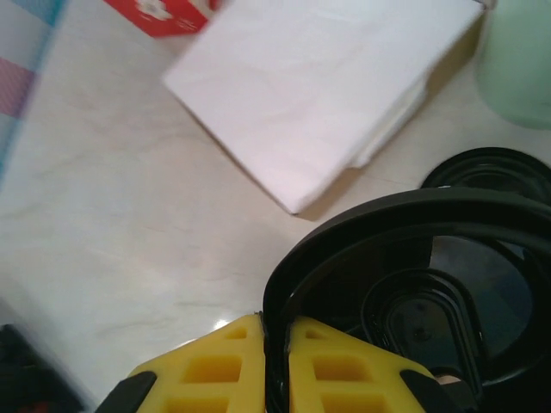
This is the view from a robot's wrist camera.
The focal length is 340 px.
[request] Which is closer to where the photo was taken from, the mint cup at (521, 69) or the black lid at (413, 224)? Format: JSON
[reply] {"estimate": "black lid"}
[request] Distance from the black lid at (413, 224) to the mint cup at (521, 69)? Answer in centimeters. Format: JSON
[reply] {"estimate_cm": 21.1}
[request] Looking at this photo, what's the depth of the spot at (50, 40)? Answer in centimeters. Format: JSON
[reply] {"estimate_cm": 54.1}
